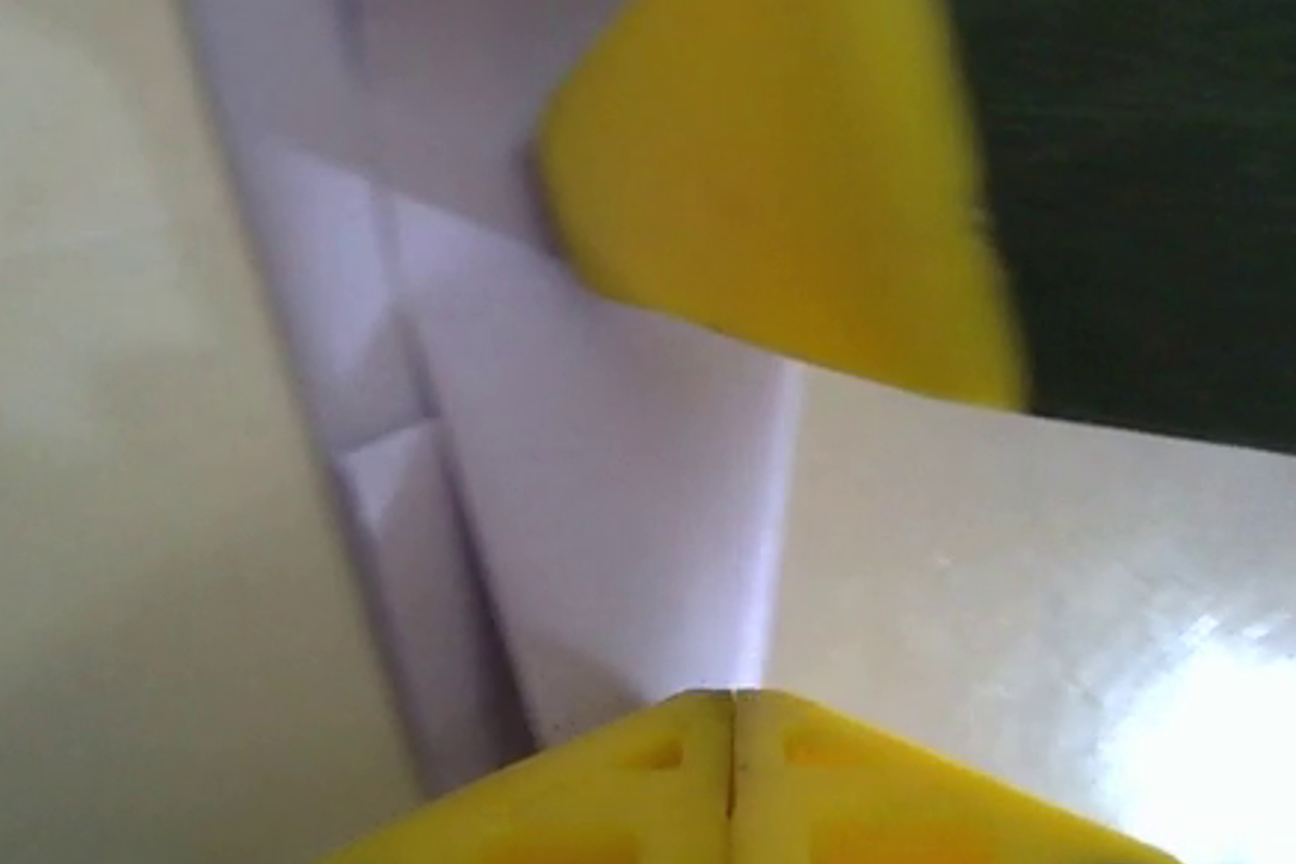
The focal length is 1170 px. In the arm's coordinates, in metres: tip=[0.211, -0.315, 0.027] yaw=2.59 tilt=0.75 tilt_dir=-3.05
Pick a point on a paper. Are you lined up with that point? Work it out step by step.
Paper: at (578, 471)
Going straight down, the gripper lands at: (659, 714)
Gap right in the image: about -0.008 m
Gap up in the image: about 0.023 m
Image right, in the arm's axes = (cos(yaw), sin(yaw)) = (cos(2.59), sin(2.59)) = (-0.852, 0.524)
Image up, in the arm's axes = (-sin(yaw), cos(yaw)) = (-0.524, -0.852)
Move = gap right * image right + gap up * image up = -0.008 * (-0.852, 0.524) + 0.023 * (-0.524, -0.852) = (-0.005, -0.024) m
Target = tip + move = (0.211, -0.315) + (-0.005, -0.024) = (0.206, -0.339) m
Length of the move = sqrt((-0.005)^2 + (-0.024)^2) = 0.025 m
Lined up (within 0.02 m)? 0.025 >= 0.02, so no
